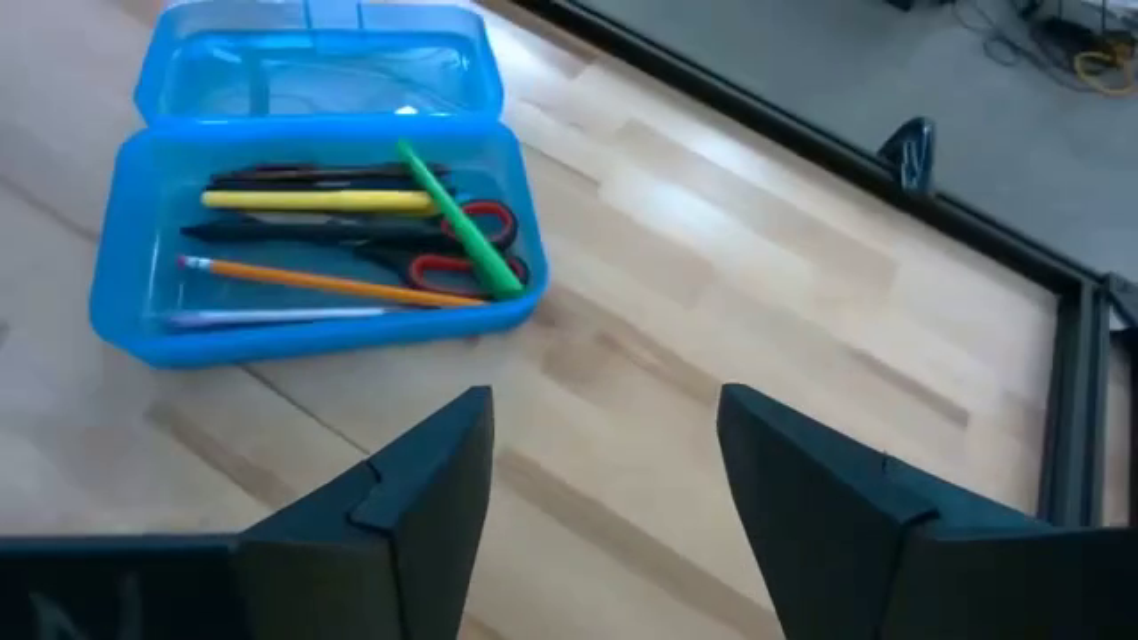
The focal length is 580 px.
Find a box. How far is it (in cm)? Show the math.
Position in the image: (136, 267)
Endpoints: (110, 194), (520, 148)
Apparent size = sqrt((520 - 110)^2 + (194 - 148)^2) = 413 px
Real size ≈ 22.7 cm
Depth = focal length * real size / apparent size = 580 * 22.7 / 413 = 31.9 cm
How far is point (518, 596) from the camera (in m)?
0.268
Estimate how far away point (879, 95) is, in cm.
197.7
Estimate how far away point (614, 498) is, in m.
0.298
